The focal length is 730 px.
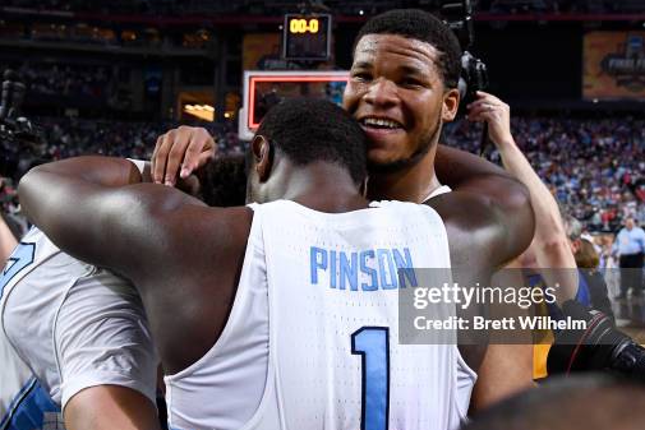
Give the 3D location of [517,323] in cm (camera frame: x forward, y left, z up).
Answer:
(204, -55, -31)

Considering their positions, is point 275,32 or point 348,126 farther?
point 275,32

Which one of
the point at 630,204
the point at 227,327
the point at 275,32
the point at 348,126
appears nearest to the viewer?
the point at 227,327

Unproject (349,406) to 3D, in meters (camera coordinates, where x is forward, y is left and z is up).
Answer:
(1.35, -0.05, -0.36)

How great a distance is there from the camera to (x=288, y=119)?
1.65 m

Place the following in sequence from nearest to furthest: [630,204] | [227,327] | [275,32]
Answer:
[227,327], [630,204], [275,32]

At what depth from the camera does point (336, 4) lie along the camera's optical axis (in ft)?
99.6

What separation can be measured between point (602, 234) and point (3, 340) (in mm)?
14238

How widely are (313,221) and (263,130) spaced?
334mm

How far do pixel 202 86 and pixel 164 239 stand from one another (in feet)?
110

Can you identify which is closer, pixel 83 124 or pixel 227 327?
pixel 227 327

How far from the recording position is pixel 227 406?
1.35 metres

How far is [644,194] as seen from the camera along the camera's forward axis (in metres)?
21.4

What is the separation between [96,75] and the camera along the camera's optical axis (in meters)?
33.9

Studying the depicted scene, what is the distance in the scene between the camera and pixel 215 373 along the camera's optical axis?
52.7 inches

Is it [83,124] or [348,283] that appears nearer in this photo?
[348,283]

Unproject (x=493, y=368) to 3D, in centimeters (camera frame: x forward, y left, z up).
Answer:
(177, -42, -37)

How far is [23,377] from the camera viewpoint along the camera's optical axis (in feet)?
5.62

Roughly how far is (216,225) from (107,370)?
378 millimetres

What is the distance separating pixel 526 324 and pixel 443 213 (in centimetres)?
71

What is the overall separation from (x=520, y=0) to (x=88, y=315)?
3074cm

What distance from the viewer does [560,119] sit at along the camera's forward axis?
95.4ft

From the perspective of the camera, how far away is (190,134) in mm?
1820
